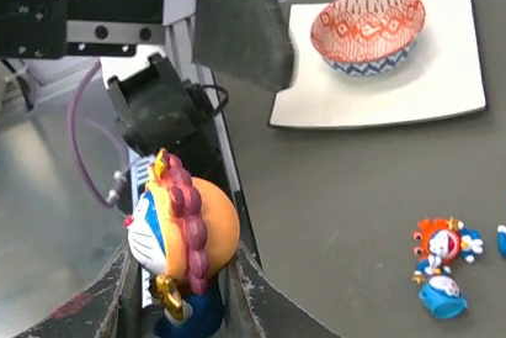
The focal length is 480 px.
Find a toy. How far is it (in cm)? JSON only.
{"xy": [182, 226], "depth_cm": 11.0}
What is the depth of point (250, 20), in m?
0.163
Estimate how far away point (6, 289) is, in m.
0.568
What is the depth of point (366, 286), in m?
0.416
